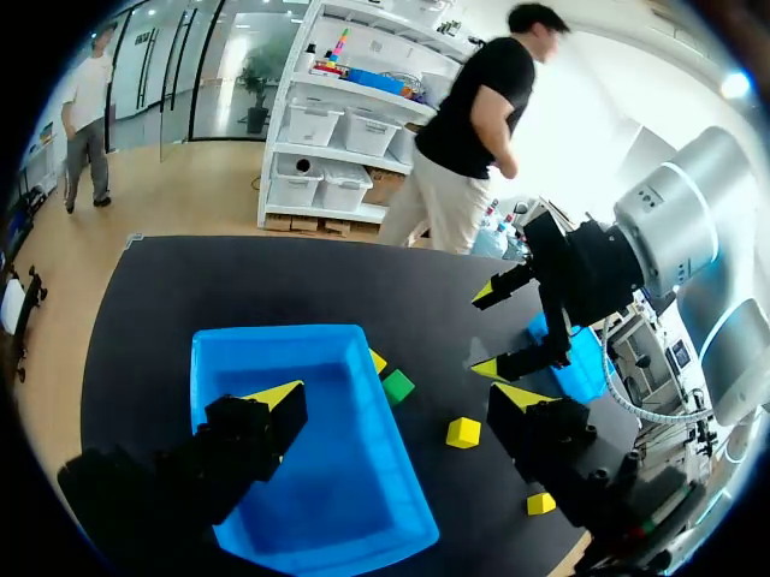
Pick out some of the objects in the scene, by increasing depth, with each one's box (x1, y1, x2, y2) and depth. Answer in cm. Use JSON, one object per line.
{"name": "yellow cube", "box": [445, 417, 481, 448], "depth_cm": 25.9}
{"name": "green cube", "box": [383, 369, 415, 406], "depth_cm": 27.6}
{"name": "blue plastic bin", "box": [528, 313, 606, 404], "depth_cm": 36.9}
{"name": "blue plastic bin", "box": [346, 69, 404, 95], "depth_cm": 92.7}
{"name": "white storage bin", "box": [288, 99, 344, 147], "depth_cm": 102.6}
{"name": "white storage bin", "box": [344, 108, 402, 157], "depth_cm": 117.3}
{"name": "white storage bin", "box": [268, 155, 324, 207], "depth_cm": 126.7}
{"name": "white storage bin", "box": [389, 126, 416, 166], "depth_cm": 135.8}
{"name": "white storage bin", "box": [319, 160, 373, 212], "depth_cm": 139.2}
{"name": "cardboard box", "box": [265, 215, 291, 232], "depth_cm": 139.3}
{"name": "cardboard box", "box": [291, 216, 318, 232], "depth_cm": 148.3}
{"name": "cardboard box", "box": [362, 168, 405, 207], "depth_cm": 159.7}
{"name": "cardboard box", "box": [324, 219, 351, 236], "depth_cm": 159.8}
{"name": "large water bottle", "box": [470, 222, 508, 258], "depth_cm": 170.5}

